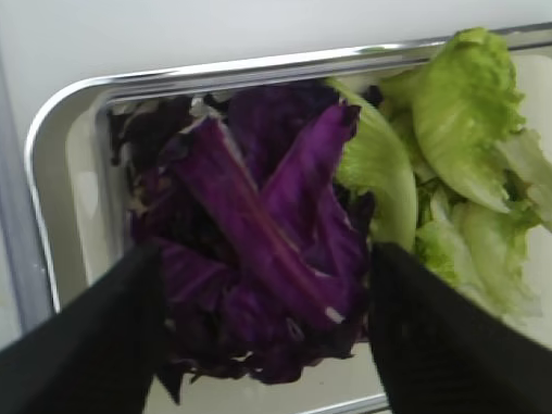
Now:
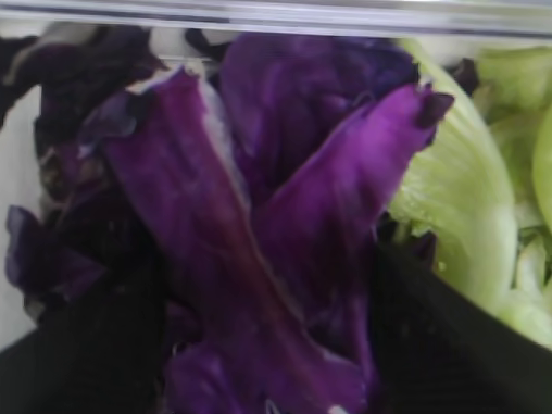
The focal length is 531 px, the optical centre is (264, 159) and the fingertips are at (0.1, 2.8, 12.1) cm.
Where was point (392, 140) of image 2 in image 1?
[330, 136]
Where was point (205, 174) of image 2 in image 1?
[229, 170]
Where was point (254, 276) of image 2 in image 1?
[265, 227]
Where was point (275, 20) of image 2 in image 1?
[254, 79]
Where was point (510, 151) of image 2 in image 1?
[407, 135]
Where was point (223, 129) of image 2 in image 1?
[235, 146]
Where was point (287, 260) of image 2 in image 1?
[283, 216]
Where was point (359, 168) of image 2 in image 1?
[314, 156]
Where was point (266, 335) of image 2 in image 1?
[278, 263]
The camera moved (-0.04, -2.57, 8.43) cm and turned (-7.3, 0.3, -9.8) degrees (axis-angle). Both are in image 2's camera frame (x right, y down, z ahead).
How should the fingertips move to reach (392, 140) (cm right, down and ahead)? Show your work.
In image 1: (330, 136)
Lens distortion: small
With the camera's turn undone = (330, 136) rotated by (7.3, -0.3, 9.8) degrees = (337, 79)
Disparity in y = 79 - 140 = -61 px
Pixels from centre = 79 - 159 = -80 px
Depth = (focal length * move down - pixels from centre * move ahead) / disparity = (531 * (-2.57) - (-80) * 8.43) / (-61) = (-1364.67 - (-674.4)) / (-61) = -690.27 / (-61) = 11.3 cm
Right of the camera = (x - centre x) * depth / focal length = (392 - 264) * 11.3 / 531 = 2.7 cm
Down from the camera = (y - centre y) * depth / focal length = (140 - 159) * 11.3 / 531 = -0.4 cm
Offset = (right, down, depth) - fingertips = (2.7, -0.4, 11.3) - (0.1, 2.8, 12.1) = (2.6, -3.2, -0.8) cm
Between the fingers? no
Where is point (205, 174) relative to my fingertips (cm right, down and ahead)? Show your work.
In image 1: (229, 170)
Lens distortion: small
With the camera's turn undone = (229, 170) rotated by (7.3, -0.3, 9.8) degrees = (230, 96)
Disparity in y = 96 - 174 = -78 px
Pixels from centre = 96 - 159 = -63 px
Depth = (focal length * move down - pixels from centre * move ahead) / disparity = (531 * (-2.57) - (-63) * 8.43) / (-78) = (-1364.67 - (-531.09)) / (-78) = -833.58 / (-78) = 10.7 cm
Right of the camera = (x - centre x) * depth / focal length = (205 - 264) * 10.7 / 531 = -1.2 cm
Down from the camera = (y - centre y) * depth / focal length = (174 - 159) * 10.7 / 531 = 0.3 cm
Offset = (right, down, depth) - fingertips = (-1.2, 0.3, 10.7) - (0.1, 2.8, 12.1) = (-1.3, -2.5, -1.4) cm
Between the fingers? no
